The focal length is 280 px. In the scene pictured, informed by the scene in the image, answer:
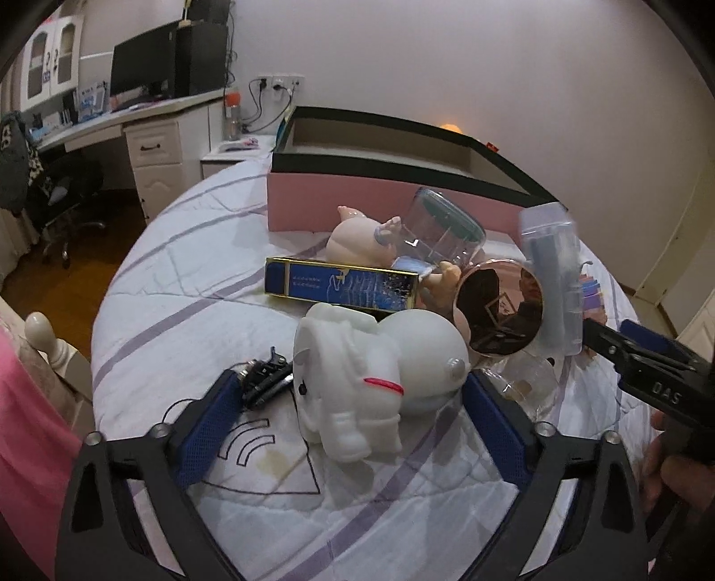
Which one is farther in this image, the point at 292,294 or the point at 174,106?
the point at 174,106

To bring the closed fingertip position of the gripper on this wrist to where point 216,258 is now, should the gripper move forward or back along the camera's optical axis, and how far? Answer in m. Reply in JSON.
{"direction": "forward", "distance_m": 0.027}

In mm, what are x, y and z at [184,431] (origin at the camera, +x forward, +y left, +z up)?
(65, 51, -42)

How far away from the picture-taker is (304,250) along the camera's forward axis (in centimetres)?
17.8

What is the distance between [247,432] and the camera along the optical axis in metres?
0.093

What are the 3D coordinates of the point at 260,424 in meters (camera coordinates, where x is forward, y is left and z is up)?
(0.097, 0.036, -0.052)

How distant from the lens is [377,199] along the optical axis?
0.607ft

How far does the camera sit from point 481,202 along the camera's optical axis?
0.194 m

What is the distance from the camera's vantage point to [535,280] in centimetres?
10.8

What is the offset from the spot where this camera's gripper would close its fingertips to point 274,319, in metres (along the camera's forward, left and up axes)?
(0.005, 0.038, 0.022)

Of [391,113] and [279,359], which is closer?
[279,359]

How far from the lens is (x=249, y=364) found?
108 mm

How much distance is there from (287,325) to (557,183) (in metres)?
1.879

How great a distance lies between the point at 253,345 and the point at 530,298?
132 millimetres

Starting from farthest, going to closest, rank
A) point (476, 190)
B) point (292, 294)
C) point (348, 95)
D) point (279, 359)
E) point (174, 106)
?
point (348, 95) > point (174, 106) > point (476, 190) > point (292, 294) > point (279, 359)

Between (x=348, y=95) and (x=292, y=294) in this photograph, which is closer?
(x=292, y=294)

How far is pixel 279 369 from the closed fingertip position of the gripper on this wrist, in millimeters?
37

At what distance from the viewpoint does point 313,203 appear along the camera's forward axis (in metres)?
0.181

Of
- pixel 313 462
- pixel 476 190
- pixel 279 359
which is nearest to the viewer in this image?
pixel 313 462

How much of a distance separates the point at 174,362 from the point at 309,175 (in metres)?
0.136

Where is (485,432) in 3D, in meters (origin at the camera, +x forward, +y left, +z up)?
(0.082, -0.049, -0.050)

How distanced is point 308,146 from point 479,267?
309mm

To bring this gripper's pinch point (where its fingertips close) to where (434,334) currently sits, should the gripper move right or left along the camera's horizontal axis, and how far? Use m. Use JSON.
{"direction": "right", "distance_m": 0.030}

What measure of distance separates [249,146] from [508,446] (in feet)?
4.285

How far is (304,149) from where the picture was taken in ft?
1.059

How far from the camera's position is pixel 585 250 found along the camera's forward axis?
0.286 metres

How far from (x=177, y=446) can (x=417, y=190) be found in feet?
0.643
